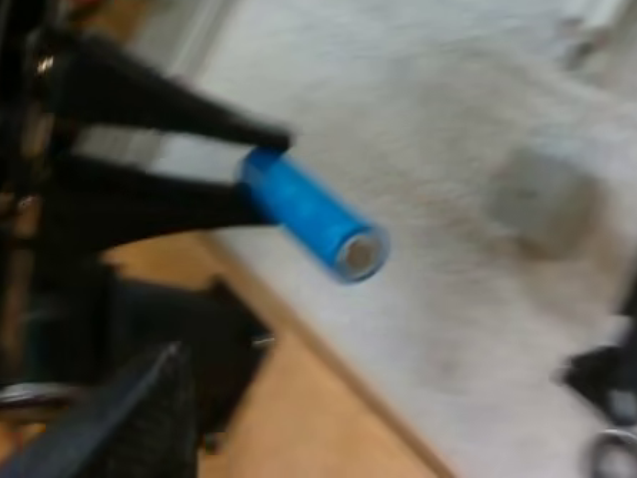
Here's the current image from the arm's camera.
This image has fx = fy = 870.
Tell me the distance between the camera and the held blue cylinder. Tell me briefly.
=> Somewhere near 23.9 centimeters.
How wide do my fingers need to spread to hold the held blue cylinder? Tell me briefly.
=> Probably around 1.5 centimeters.
